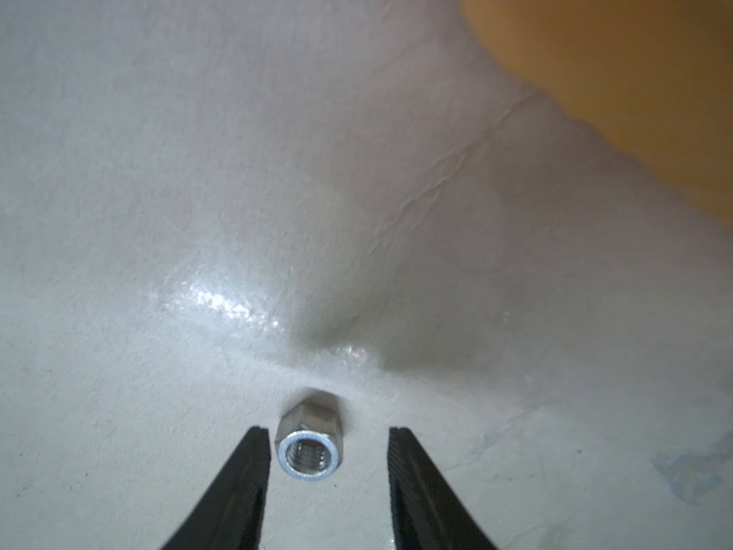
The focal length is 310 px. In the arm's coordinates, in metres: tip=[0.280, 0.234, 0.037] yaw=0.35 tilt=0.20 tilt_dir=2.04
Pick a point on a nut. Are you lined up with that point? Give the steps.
Nut: pixel (311, 432)
Going straight down, the gripper lands at: (332, 389)
Offset right in the picture ≈ -0.008 m
Offset up in the picture ≈ -0.009 m
Picture right, in the arm's axes = (cos(yaw), sin(yaw)) = (cos(0.35), sin(0.35)) = (0.939, 0.343)
Picture up, in the arm's axes = (-sin(yaw), cos(yaw)) = (-0.343, 0.939)
Move = offset right * picture right + offset up * picture up = -0.008 * (0.939, 0.343) + (-0.009) * (-0.343, 0.939) = (-0.004, -0.011) m
Goal = tip + move = (0.280, 0.234) + (-0.004, -0.011) = (0.276, 0.223) m
Distance to move = sqrt((-0.004)^2 + (-0.011)^2) = 0.012 m
Lined up (within 0.02 m)? 0.012 < 0.02, so yes
